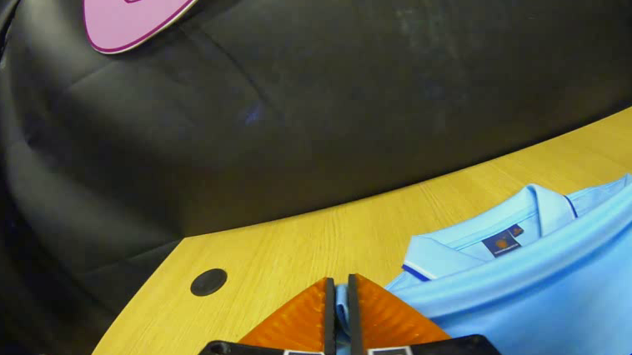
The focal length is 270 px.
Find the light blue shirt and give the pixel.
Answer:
(555,284)

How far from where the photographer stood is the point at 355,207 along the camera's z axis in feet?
1.040

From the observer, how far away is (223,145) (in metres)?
0.316

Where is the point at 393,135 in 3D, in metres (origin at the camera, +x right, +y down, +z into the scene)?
(0.090, -0.055, 0.295)

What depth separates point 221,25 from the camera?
0.243 m

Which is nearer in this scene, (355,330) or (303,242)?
(355,330)

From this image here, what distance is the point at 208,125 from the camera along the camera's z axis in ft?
0.997

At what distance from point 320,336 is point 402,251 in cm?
15.4

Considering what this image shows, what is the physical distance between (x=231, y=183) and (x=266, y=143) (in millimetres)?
82

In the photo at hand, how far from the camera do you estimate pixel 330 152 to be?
311 millimetres

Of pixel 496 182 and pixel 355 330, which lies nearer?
pixel 355 330

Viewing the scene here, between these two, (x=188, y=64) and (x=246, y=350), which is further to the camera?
(x=188, y=64)

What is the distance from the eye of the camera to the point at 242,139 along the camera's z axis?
310 mm

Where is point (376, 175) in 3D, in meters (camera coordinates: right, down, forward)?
(0.074, -0.003, 0.321)

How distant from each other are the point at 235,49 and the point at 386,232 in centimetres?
27.7

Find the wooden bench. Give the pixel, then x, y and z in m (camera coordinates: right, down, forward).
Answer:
(273, 259), at (-0.048, 0.101, 0.274)

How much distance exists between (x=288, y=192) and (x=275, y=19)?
237 mm

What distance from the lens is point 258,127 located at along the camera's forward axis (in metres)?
0.302

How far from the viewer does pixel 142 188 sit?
0.358 meters
